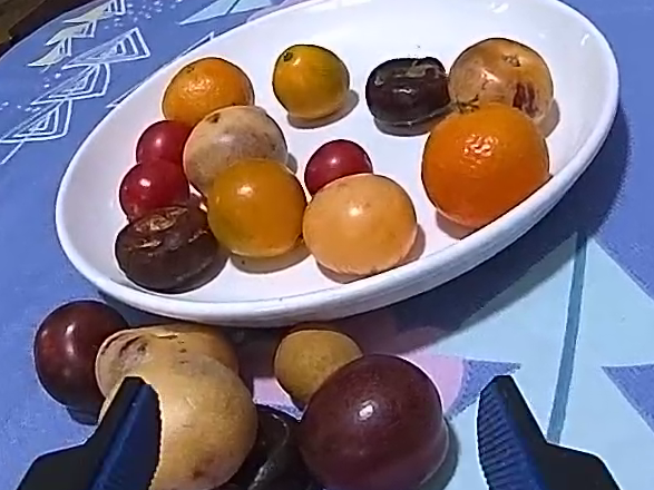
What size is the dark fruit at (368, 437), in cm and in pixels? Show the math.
Real size ≈ 3.9 cm
Endpoints: (322, 484), (428, 378)
Apparent size = sqrt((428 - 322)^2 + (484 - 378)^2) = 150 px
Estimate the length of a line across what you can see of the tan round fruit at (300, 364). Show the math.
Real size ≈ 2.4 cm
Endpoints: (279, 384), (337, 332)
Apparent size = sqrt((337 - 279)^2 + (384 - 332)^2) = 78 px
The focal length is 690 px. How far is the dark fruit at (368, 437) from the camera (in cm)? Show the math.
Depth = focal length * real size / apparent size = 690 * 3.9 / 150 = 17.9 cm
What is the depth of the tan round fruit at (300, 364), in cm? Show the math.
Depth = focal length * real size / apparent size = 690 * 2.4 / 78 = 21.2 cm
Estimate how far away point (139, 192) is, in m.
0.29
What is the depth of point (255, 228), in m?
0.25
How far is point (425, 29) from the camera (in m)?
0.37
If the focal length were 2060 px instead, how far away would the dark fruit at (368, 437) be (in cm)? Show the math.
Depth = focal length * real size / apparent size = 2060 * 3.9 / 150 = 53.6 cm
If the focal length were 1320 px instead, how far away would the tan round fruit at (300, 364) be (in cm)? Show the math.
Depth = focal length * real size / apparent size = 1320 * 2.4 / 78 = 40.6 cm
